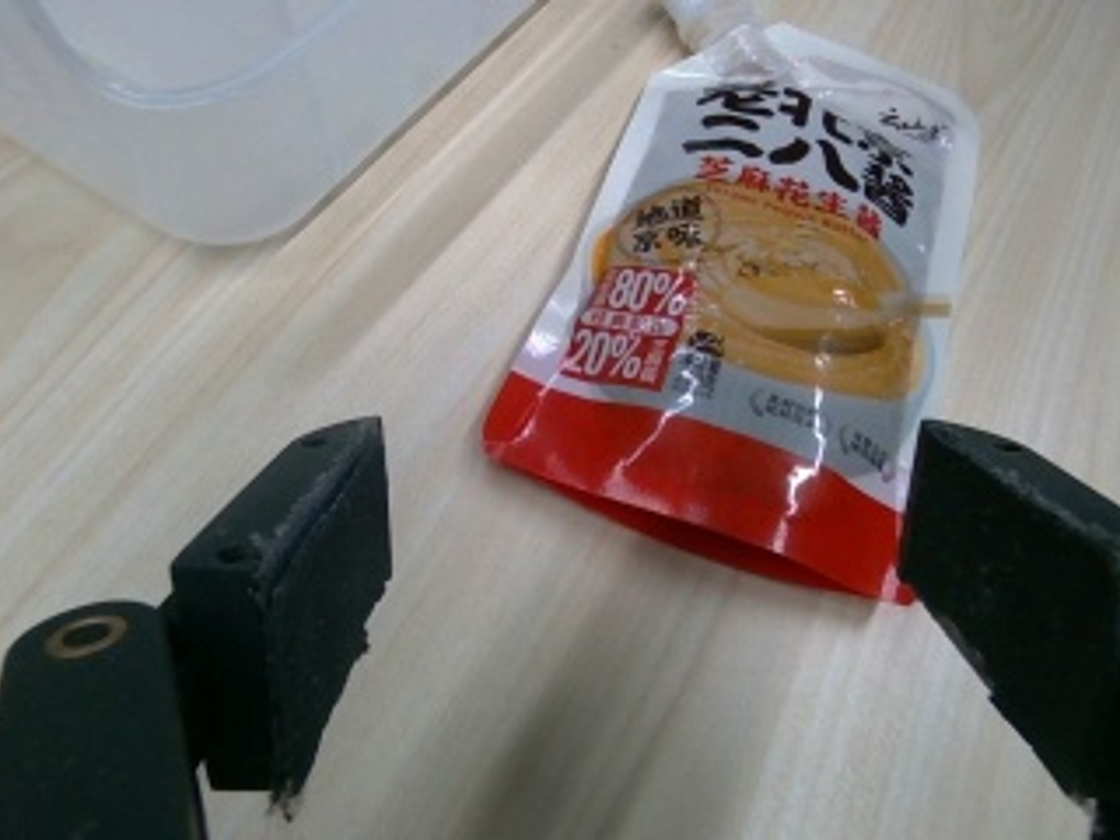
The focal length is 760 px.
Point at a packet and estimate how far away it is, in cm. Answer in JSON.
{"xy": [719, 393], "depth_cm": 15.1}
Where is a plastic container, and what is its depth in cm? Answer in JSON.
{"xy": [211, 106], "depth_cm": 12.8}
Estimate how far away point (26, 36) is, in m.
0.116
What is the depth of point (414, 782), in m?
0.131
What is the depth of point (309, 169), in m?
0.163
